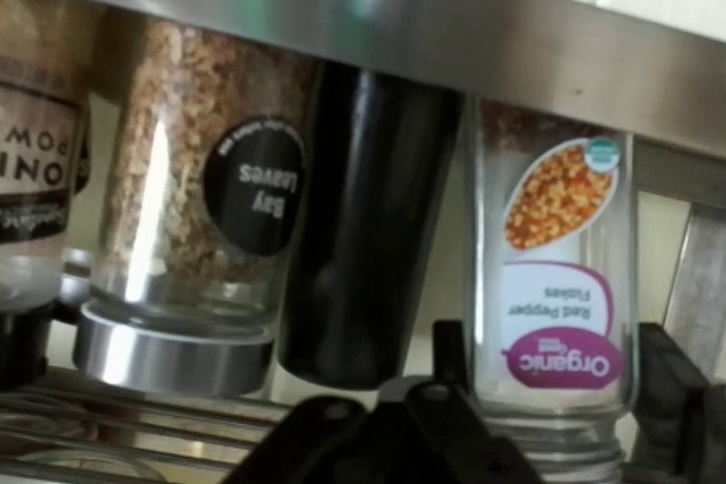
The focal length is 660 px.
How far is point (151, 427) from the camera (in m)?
0.200
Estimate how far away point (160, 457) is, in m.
0.181
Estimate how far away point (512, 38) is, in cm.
13.9
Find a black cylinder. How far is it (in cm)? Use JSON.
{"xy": [384, 115], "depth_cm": 15.5}
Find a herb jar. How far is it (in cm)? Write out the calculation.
Pixel: (209, 163)
Edge pixels: (163, 392), (238, 38)
Size in pixels = sqrt((238 - 163)**2 + (392 - 38)**2) = 362 px
Real size ~ 7.5 cm
Distance = focal length * real size / size in pixels = 660 * 7.5 / 362 = 13.7 cm
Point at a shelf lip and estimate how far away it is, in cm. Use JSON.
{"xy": [432, 24], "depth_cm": 13.6}
